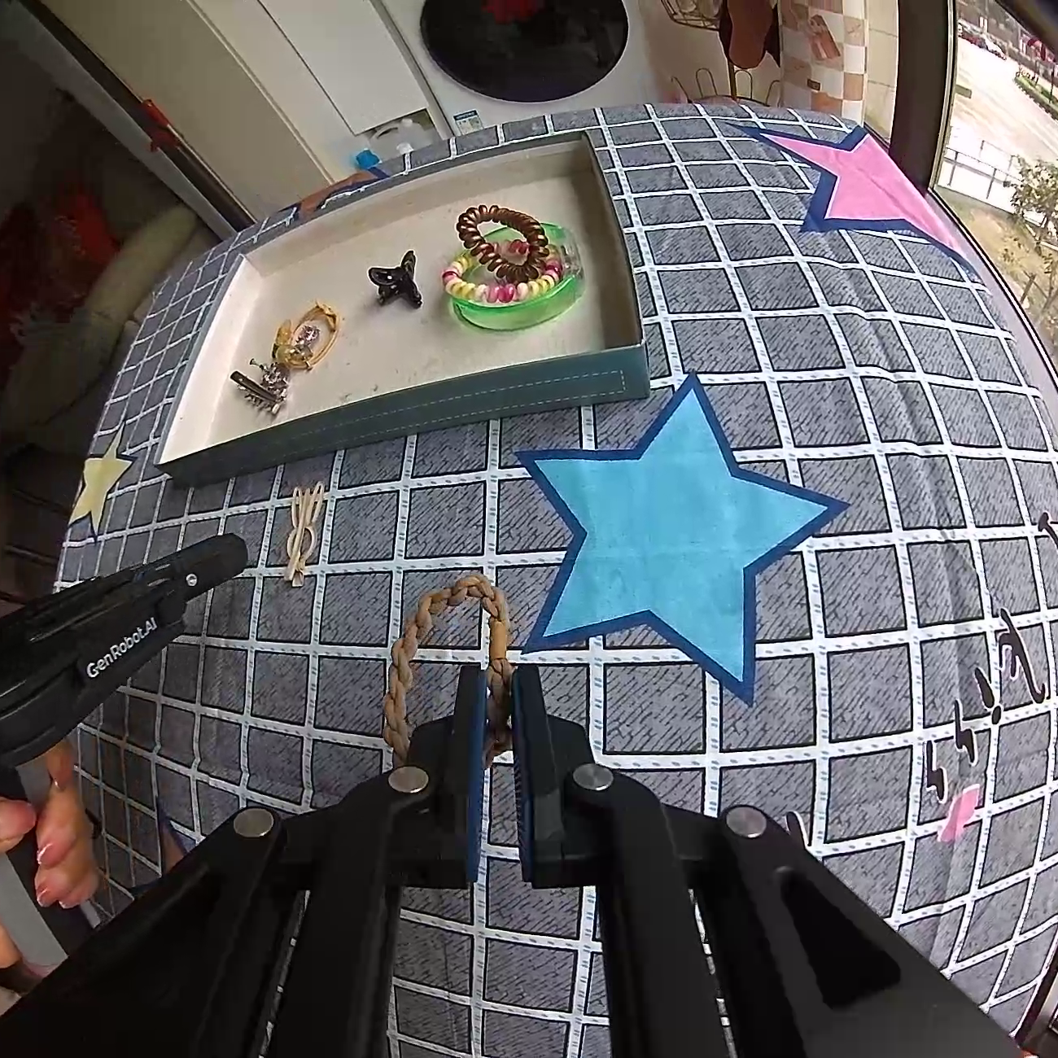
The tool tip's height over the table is 6.1 cm.
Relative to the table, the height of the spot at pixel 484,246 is 2.7 cm.
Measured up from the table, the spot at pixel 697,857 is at 11.4 cm.
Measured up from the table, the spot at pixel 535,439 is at 0.0 cm.
